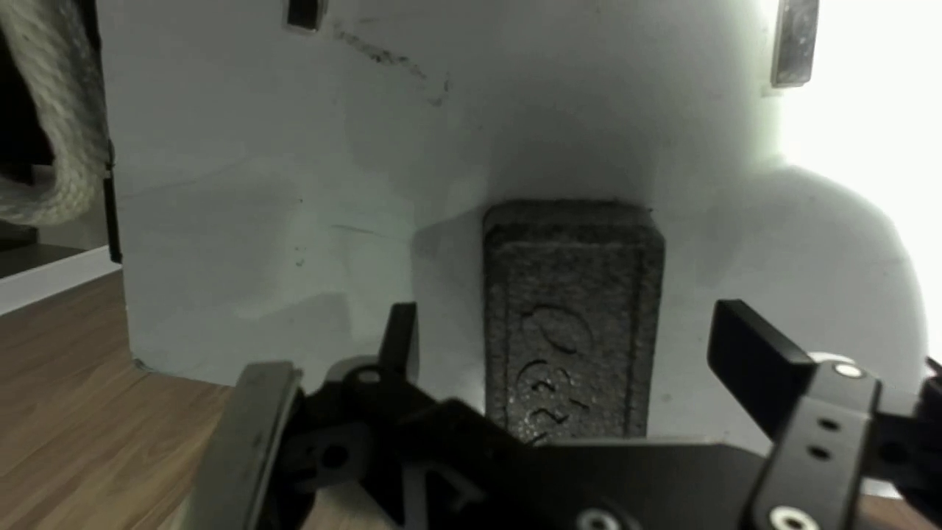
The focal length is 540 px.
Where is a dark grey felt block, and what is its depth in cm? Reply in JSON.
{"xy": [578, 280], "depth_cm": 14.7}
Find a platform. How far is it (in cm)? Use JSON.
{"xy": [221, 258], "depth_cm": 19.2}
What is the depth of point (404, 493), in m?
0.10
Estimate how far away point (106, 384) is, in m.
0.64
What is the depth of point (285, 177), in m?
0.18
